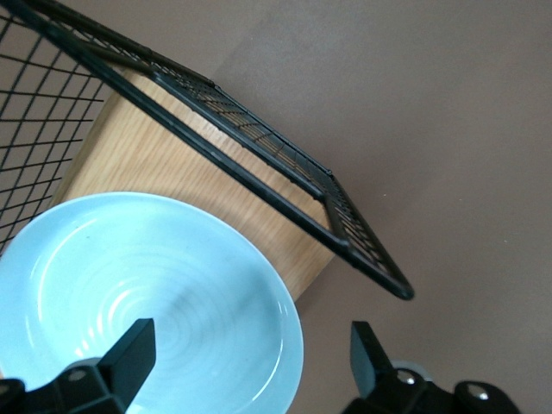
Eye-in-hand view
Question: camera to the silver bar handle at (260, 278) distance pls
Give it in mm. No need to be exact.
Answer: Not found.

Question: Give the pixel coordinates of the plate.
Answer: (155, 285)

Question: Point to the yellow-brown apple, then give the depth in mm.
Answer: Can't see any yellow-brown apple.

